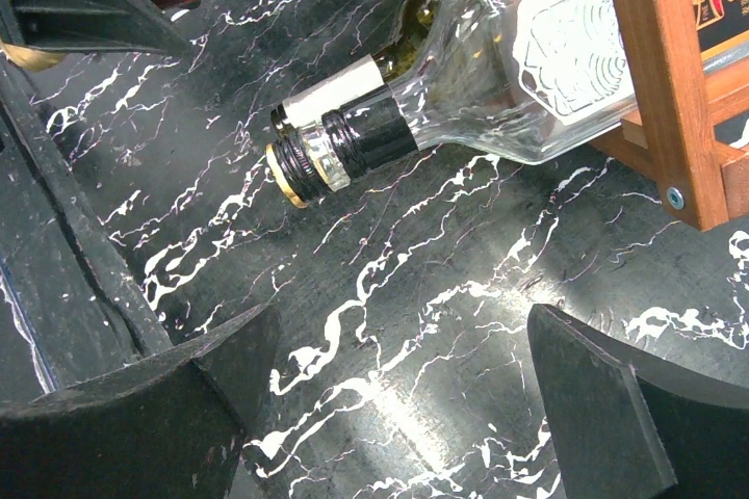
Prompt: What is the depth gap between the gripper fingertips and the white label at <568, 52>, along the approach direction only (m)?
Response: 0.064 metres

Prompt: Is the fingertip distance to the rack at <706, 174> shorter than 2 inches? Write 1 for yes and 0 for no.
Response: 0

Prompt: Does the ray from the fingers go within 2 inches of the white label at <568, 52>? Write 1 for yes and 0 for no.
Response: 0

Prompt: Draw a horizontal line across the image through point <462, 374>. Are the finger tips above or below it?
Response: above

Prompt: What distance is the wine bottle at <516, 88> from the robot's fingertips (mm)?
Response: 87 millimetres

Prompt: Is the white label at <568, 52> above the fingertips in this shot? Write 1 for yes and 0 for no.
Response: 1

